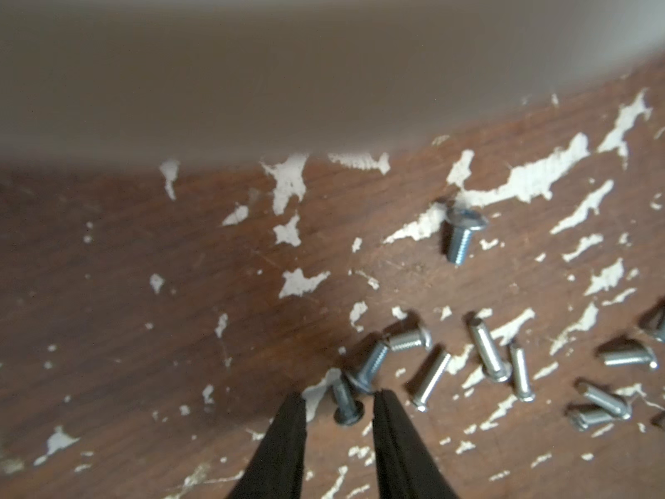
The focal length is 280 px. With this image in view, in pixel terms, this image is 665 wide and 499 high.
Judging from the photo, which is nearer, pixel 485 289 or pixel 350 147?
pixel 350 147

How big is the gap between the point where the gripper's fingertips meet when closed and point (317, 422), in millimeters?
13

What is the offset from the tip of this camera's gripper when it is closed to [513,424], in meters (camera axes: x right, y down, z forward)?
(0.077, 0.021, 0.024)

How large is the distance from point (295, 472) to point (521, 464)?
0.115 metres

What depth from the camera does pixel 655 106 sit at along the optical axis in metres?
0.083

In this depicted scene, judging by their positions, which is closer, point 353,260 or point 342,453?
point 353,260

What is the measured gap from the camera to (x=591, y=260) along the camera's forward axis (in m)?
0.098

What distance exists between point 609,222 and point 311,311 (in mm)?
105

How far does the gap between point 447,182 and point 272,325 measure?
66 millimetres

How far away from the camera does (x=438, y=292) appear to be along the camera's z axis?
0.092m

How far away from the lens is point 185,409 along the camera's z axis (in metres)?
0.092

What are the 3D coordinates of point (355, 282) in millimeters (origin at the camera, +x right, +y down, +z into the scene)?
(7, 10, 87)

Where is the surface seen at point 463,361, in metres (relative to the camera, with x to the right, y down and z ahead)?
(0.049, 0.039, 0.104)

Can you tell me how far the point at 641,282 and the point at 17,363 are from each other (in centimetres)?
20.8

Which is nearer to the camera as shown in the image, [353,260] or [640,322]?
[353,260]

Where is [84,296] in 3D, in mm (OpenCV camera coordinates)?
(-66, 12, 76)

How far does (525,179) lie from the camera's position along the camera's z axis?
8.4 cm

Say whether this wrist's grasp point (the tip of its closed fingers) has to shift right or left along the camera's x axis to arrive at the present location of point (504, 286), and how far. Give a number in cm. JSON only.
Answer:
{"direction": "right", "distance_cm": 5.8}

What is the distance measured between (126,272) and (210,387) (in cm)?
4.2

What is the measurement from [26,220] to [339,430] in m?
0.110

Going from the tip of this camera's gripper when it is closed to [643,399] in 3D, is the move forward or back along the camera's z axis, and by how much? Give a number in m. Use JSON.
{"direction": "forward", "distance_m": 0.034}

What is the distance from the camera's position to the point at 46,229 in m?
0.069

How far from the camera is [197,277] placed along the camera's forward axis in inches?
3.10

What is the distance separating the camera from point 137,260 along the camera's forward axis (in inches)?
2.95

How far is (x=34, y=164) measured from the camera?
6.5cm
